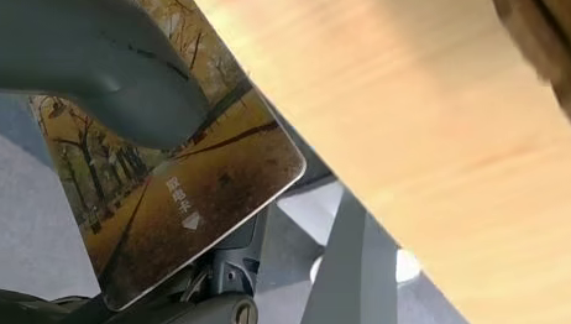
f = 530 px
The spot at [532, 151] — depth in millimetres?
about 306 mm
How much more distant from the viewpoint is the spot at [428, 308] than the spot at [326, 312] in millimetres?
about 827 mm
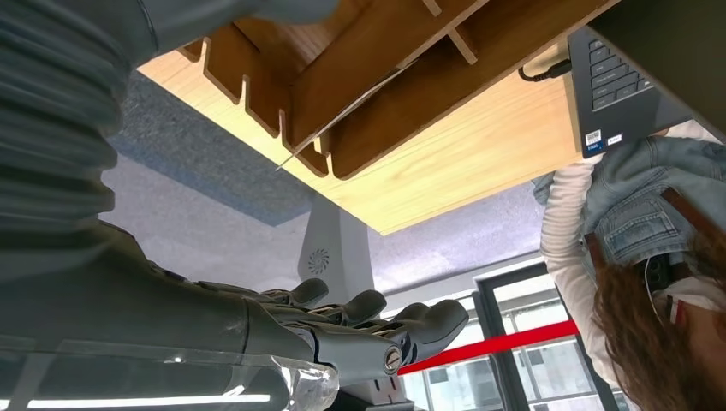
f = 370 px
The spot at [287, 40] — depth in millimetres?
about 216 mm
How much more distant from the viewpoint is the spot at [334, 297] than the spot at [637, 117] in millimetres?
about 798 mm
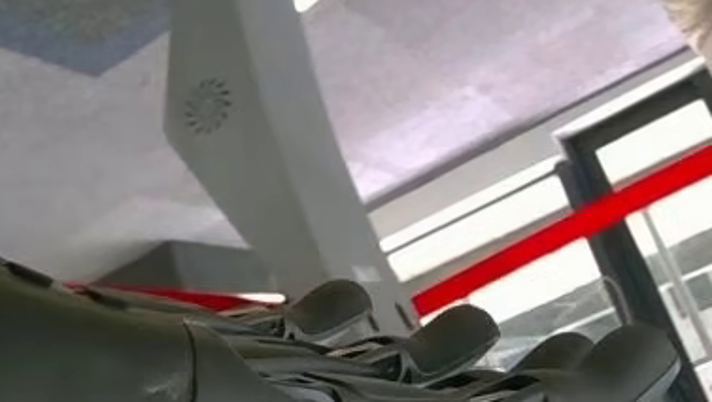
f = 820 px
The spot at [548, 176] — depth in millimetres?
about 3629 mm
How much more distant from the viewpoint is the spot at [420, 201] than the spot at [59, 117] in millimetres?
about 1474 mm
